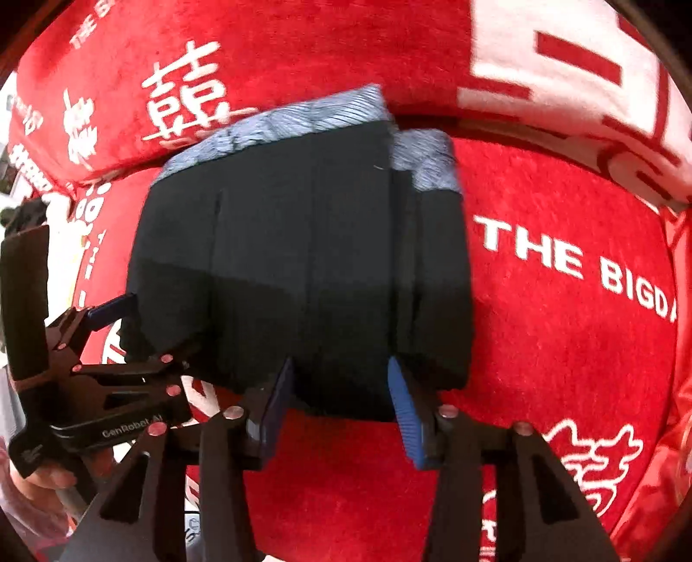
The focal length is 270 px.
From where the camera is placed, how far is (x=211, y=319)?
16.3 centimetres

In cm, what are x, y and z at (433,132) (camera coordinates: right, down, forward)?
(6.8, -11.8, 16.0)

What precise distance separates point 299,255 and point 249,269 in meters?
0.034

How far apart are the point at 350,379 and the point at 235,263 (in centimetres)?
9.9

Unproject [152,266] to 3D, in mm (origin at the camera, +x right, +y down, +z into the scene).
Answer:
(-155, -22, 179)

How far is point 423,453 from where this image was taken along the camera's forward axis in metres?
0.063

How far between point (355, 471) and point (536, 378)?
0.152m

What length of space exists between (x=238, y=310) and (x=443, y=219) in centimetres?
13.7

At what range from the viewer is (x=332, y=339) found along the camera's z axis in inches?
5.49

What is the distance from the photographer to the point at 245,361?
15.2cm

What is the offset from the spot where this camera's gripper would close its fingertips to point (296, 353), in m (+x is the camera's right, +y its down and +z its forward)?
(-0.026, -0.004, 0.014)

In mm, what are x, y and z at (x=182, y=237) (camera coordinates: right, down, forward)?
(-123, -44, 177)

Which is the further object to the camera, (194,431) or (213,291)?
(213,291)

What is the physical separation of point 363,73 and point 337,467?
310 millimetres

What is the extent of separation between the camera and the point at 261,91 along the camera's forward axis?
0.185 m

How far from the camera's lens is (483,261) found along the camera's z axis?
6.73 inches

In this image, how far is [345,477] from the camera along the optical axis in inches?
6.70

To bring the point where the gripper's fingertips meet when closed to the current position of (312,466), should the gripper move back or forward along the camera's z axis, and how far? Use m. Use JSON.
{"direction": "forward", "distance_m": 0.049}

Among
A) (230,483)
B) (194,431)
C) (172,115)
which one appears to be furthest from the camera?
(172,115)

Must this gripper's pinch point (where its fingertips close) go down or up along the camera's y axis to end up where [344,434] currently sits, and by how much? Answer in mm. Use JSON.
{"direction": "down", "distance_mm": 67}

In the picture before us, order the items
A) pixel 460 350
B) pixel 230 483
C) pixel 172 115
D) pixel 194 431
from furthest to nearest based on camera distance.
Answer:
1. pixel 172 115
2. pixel 460 350
3. pixel 194 431
4. pixel 230 483

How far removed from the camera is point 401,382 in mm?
99

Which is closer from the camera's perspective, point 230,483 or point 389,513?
point 230,483

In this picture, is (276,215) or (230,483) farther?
(276,215)

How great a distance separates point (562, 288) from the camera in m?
0.150

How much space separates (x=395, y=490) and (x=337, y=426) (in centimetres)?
7.1

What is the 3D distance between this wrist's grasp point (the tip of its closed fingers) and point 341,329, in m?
0.020
